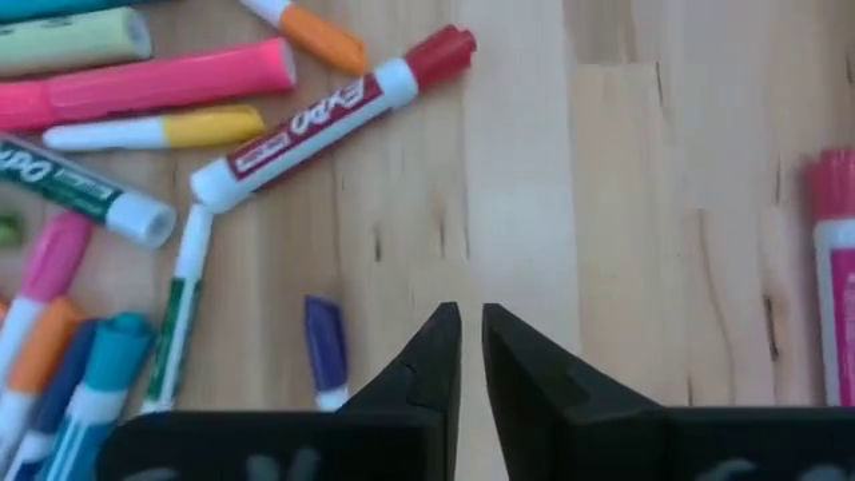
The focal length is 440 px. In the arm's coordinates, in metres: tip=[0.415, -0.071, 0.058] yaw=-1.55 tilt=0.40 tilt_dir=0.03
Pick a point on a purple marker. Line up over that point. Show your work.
Purple marker: at (325, 350)
Where the gripper would land: (455, 294)
Offset right in the image ~ -0.050 m
Offset up in the image ~ -0.021 m
Image right, in the arm's axes = (cos(yaw), sin(yaw)) = (cos(-1.55), sin(-1.55)) = (0.021, -1.000)
Image up, in the arm's axes = (-sin(yaw), cos(yaw)) = (1.000, 0.021)
Move = offset right * image right + offset up * image up = -0.050 * (0.021, -1.000) + (-0.021) * (1.000, 0.021) = (-0.022, 0.050) m
Goal = tip + move = (0.415, -0.071) + (-0.022, 0.050) = (0.393, -0.021) m
Length of the move = sqrt((-0.022)**2 + 0.050**2) = 0.055 m
Lined up to begin with (within 0.02 m)? 0.055 >= 0.02, so no
